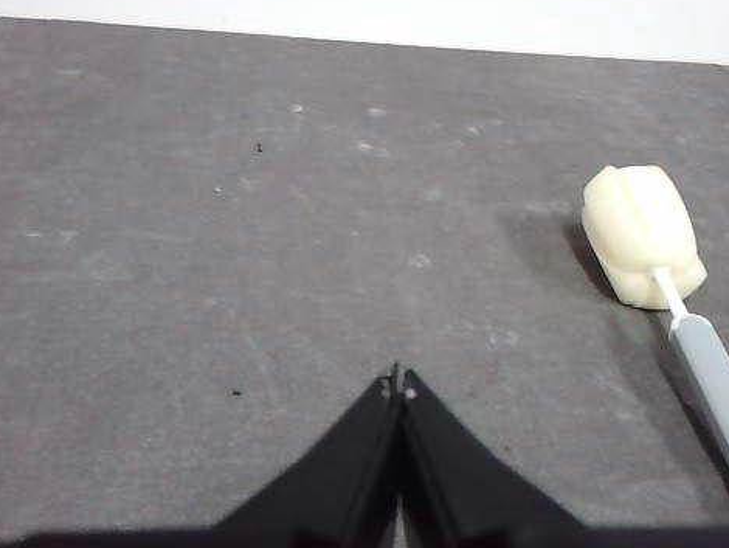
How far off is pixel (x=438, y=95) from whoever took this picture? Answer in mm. 622 millimetres
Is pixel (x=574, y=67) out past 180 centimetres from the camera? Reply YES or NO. NO
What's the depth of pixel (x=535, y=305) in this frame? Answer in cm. 36.7 centimetres
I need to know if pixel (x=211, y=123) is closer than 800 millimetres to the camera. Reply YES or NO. YES
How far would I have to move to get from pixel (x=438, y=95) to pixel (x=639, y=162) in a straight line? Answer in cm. 18.5 centimetres
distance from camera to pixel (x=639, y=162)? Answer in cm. 54.2 centimetres
